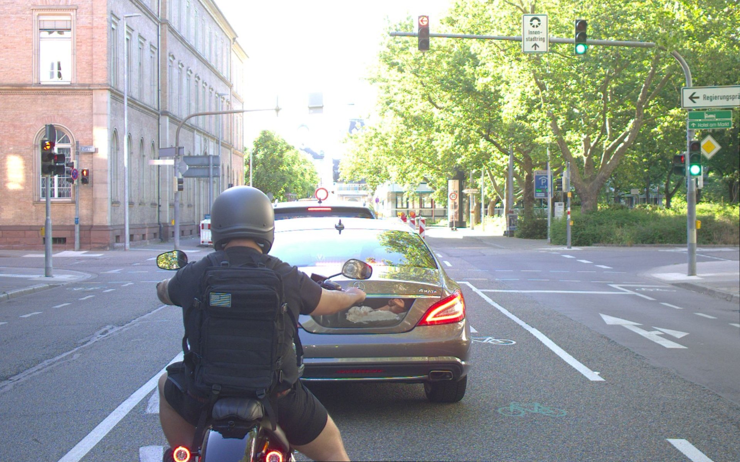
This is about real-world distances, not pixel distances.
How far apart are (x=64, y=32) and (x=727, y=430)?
4285cm

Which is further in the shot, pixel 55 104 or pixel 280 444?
pixel 55 104

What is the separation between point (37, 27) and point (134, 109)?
16.7ft

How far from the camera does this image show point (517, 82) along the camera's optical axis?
60.8 metres

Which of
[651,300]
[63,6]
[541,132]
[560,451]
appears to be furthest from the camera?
[541,132]

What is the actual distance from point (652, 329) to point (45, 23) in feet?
118

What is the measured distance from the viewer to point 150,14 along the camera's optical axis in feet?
181

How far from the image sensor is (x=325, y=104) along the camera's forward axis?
51.9m

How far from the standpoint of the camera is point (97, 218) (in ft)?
159

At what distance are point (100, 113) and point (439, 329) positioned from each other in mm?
40610

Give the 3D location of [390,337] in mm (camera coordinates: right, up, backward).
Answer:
(160, -769, -9164)

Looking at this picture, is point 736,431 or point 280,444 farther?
point 736,431

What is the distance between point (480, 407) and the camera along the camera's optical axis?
33.1 feet

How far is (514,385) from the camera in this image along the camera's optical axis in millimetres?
11415

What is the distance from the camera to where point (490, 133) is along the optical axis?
7570cm

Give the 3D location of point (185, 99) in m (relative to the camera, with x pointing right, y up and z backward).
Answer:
(-8.75, 6.06, -63.40)

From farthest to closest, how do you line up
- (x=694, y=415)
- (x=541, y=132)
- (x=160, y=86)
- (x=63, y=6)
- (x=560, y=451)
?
(x=541, y=132) > (x=160, y=86) > (x=63, y=6) > (x=694, y=415) > (x=560, y=451)

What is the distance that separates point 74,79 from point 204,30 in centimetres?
2308

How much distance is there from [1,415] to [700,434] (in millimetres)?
5137

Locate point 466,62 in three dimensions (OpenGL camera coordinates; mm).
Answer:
(5241, 8637, -70122)

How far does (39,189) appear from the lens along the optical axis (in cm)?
4840

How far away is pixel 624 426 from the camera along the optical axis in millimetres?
9393

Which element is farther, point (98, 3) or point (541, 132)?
point (541, 132)
